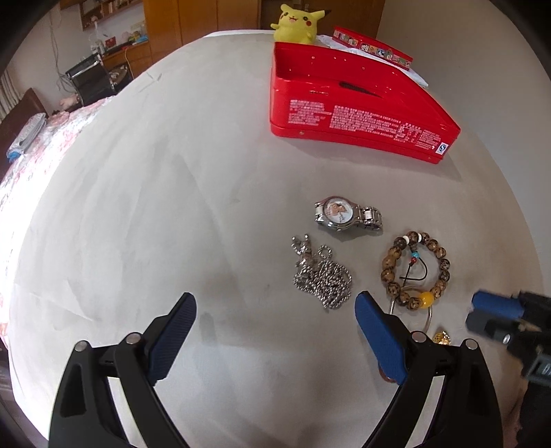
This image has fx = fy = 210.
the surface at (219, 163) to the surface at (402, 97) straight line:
367 mm
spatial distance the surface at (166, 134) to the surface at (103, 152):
102 mm
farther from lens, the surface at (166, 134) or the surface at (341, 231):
the surface at (166, 134)
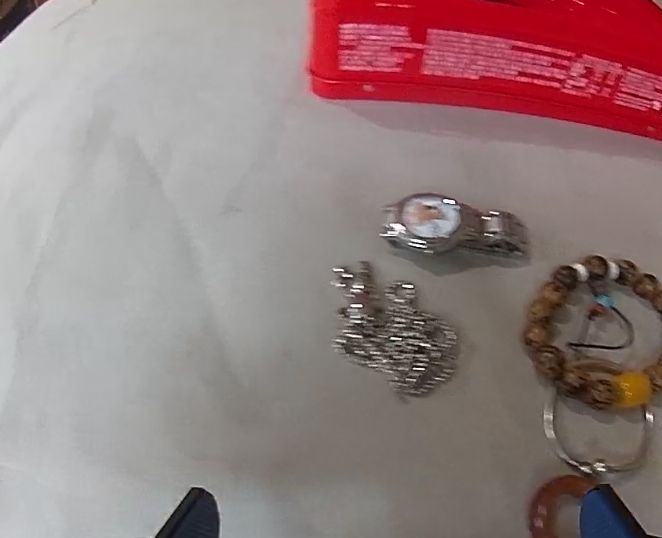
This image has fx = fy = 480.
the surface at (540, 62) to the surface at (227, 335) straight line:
214 mm
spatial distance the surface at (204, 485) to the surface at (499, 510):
93 mm
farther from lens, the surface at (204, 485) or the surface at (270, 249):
the surface at (270, 249)
